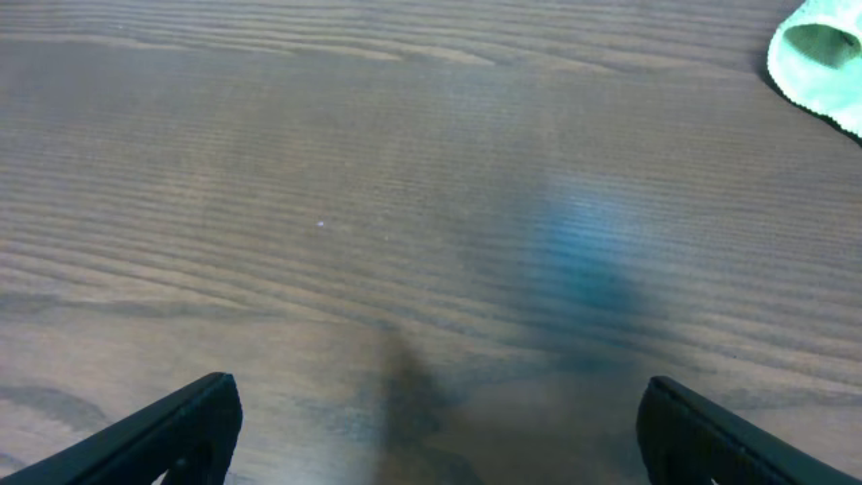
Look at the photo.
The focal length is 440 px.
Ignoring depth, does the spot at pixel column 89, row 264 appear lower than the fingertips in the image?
No.

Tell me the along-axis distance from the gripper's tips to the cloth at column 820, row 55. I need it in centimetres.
Roughly 20 centimetres ahead of the tips.

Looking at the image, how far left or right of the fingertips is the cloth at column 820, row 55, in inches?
Close to 9 inches right.

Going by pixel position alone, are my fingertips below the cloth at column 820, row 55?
Yes.

